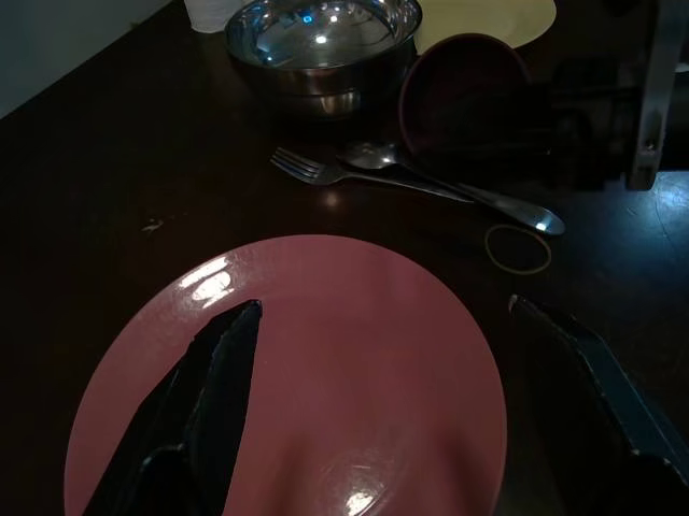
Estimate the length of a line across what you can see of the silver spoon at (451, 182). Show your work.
Actual span ≈ 17.3 cm
Edges: (348, 145), (563, 223)
Span in pixels = √((563 − 348)² + (223 − 145)²) = 229 px
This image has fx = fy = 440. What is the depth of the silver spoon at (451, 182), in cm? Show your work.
Depth = focal length × actual span / span in pixels = 440 × 17.3 / 229 = 33.2 cm
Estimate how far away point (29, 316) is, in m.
0.279
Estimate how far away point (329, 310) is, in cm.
25.7
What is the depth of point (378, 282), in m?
0.259
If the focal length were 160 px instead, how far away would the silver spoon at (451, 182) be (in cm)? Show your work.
Depth = focal length × actual span / span in pixels = 160 × 17.3 / 229 = 12.1 cm
